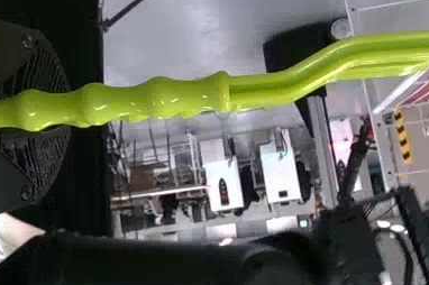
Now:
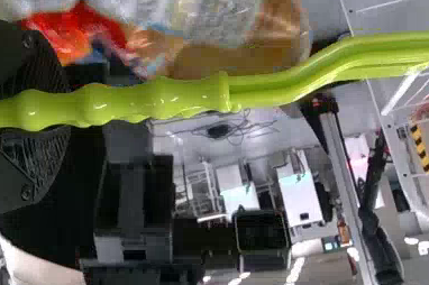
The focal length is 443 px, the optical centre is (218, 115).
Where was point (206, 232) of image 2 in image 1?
moved
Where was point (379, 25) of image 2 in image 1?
[378, 24]
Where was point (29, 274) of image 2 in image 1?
[15, 236]
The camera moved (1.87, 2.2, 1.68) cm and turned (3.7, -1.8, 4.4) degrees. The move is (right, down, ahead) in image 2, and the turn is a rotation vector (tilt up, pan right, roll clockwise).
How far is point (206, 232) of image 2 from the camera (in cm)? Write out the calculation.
Same point in image 1: it moved, so can't triangulate
Depth by eye ≈ 37.9 cm
